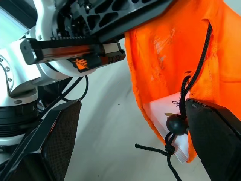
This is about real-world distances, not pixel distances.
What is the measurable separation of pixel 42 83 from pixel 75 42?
4.12 inches

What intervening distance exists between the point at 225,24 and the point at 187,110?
56mm

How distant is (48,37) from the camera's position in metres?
0.12

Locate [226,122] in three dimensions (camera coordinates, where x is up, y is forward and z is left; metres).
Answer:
(-0.014, 0.066, -0.048)

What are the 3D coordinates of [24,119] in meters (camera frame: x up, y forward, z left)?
(-0.037, 0.191, 0.123)

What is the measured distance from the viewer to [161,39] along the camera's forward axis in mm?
98

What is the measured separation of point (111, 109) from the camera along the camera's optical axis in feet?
1.09

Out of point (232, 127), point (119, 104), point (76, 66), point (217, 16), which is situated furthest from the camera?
point (119, 104)

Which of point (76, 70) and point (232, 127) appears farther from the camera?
point (76, 70)

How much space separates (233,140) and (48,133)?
76mm

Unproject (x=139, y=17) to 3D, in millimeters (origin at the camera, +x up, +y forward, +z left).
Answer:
(43, 86, -12)

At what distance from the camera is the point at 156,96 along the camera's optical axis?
127 millimetres

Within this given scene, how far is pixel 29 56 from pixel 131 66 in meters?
0.07

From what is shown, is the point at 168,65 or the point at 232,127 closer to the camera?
the point at 232,127

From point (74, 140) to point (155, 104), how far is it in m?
0.07

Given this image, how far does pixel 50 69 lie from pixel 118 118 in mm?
185

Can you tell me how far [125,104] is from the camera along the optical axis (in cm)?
31.2

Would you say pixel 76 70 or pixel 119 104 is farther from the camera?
pixel 119 104

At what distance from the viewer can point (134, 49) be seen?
0.11m

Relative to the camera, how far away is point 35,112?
0.665 feet

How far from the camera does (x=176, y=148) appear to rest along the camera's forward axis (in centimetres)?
12.4

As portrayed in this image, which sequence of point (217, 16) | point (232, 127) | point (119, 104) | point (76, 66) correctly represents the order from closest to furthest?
1. point (232, 127)
2. point (217, 16)
3. point (76, 66)
4. point (119, 104)

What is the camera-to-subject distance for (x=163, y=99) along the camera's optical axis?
127mm
